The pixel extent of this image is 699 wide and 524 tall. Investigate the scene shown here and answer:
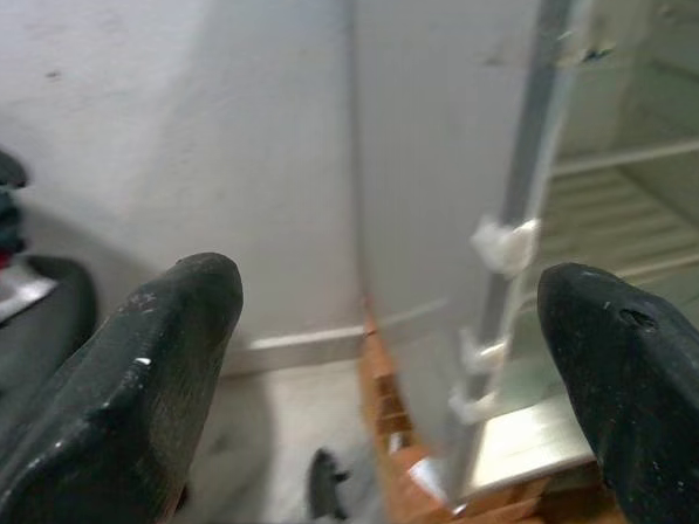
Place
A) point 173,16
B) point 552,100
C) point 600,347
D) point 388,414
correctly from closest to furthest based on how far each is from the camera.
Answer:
point 600,347, point 552,100, point 173,16, point 388,414

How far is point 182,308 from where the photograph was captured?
0.073m

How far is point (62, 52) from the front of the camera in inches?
24.09

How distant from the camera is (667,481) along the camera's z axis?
0.205ft

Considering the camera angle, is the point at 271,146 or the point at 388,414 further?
the point at 388,414

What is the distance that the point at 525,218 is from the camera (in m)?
0.327

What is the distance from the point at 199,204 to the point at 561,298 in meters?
0.756

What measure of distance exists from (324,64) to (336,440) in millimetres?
664

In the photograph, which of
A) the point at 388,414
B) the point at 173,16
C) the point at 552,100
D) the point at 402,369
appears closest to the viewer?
the point at 552,100

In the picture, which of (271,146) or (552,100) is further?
(271,146)

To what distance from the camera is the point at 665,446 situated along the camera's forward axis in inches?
2.46

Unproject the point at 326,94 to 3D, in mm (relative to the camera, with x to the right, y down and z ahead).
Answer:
(-35, -248, 697)

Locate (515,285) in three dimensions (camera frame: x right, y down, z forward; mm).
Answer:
(129, 19, 369)

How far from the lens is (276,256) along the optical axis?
2.828 ft

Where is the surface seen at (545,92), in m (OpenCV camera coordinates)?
(0.113, -0.098, 0.272)

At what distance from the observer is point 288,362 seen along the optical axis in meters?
1.005

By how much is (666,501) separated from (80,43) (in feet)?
2.429

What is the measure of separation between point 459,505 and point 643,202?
0.486m

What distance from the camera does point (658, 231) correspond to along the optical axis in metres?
0.605

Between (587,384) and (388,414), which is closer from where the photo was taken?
(587,384)

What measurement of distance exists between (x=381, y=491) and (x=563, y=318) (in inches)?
33.54

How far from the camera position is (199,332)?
79 millimetres

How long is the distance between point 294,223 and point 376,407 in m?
0.358
